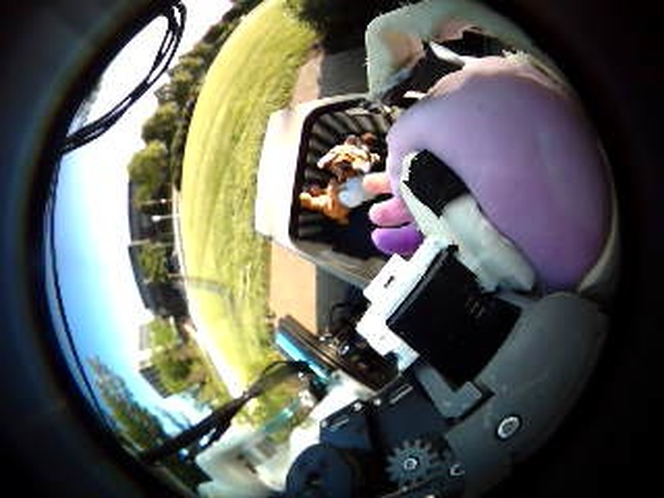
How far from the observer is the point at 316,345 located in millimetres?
403

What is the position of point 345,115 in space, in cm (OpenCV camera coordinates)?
(3.6, -31.3, 31.1)

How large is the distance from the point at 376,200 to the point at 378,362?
0.563 meters

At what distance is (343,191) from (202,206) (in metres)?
4.524

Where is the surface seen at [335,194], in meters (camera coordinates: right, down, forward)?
(0.011, -0.125, 0.379)

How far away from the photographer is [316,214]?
46.2cm

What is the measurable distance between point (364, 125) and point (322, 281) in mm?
1156

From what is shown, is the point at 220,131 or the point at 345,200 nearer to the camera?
the point at 345,200

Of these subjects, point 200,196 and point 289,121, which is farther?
point 200,196

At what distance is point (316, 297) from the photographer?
138.5cm

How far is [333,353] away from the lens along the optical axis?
38.3cm

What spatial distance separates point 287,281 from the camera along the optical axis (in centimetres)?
160.0

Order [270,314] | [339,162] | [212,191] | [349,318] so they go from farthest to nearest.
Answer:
[212,191], [270,314], [349,318], [339,162]

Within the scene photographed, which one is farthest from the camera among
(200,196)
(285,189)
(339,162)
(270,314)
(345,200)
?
(200,196)

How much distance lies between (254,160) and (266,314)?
79.36 inches

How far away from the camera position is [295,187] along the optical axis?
374 mm

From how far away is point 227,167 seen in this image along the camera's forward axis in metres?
2.102

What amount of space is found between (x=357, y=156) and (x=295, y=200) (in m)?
0.186

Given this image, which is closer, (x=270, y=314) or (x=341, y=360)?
(x=341, y=360)

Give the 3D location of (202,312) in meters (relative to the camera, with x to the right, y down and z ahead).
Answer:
(-3.776, 1.994, 3.566)

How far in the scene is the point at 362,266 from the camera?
346 millimetres

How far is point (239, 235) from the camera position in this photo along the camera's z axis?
208.2 cm

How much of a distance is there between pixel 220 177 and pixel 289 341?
118.91 inches
